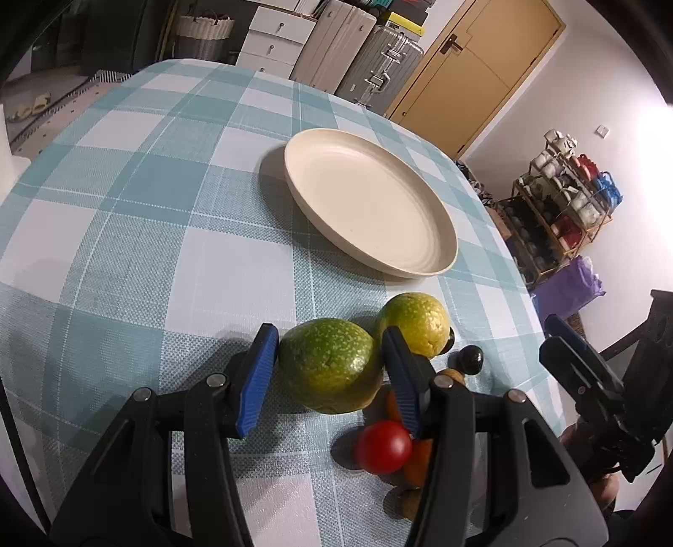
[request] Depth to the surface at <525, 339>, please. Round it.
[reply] 29 centimeters.
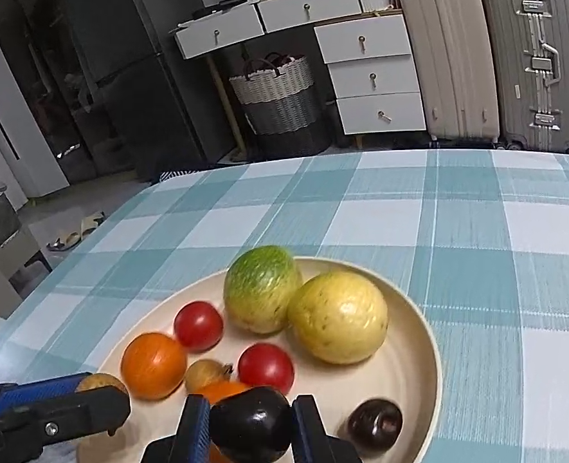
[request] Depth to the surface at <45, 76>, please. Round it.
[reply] 211 centimeters.
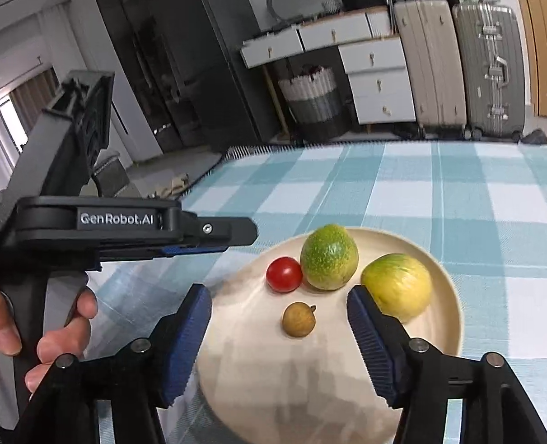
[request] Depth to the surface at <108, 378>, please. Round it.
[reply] 6 centimeters.
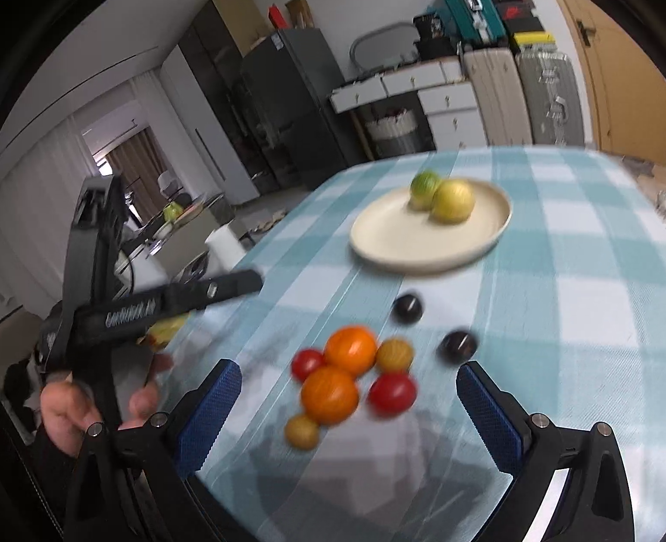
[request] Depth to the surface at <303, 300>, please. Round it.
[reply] 30 centimeters.
